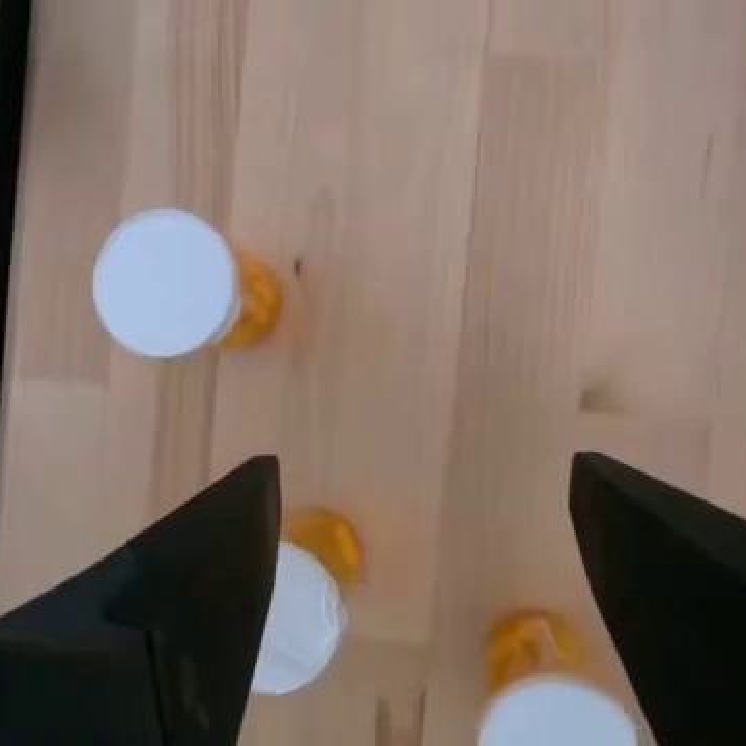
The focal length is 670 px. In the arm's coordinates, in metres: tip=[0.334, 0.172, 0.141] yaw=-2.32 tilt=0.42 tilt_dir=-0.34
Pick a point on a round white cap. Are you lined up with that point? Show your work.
Round white cap: pixel (552, 711)
Spot straight below the gripper: (466, 427)
Error right in the image ≈ 0.025 m
Error up in the image ≈ -0.074 m
Image right, in the arm's axes = (cos(yaw), sin(yaw)) = (cos(-2.32), sin(-2.32)) = (-0.681, -0.732)
Image up, in the arm's axes = (-sin(yaw), cos(yaw)) = (0.732, -0.681)
Move = error right · image right + error up · image up = 0.025 · (-0.681, -0.732) + (-0.074) · (0.732, -0.681) = (-0.071, 0.032) m
Goal = tip + move = (0.334, 0.172) + (-0.071, 0.032) = (0.263, 0.204) m
Length of the move = √((-0.071)² + 0.032²) = 0.078 m
Lined up (within 0.02 m)? 0.078 ≥ 0.02, so no
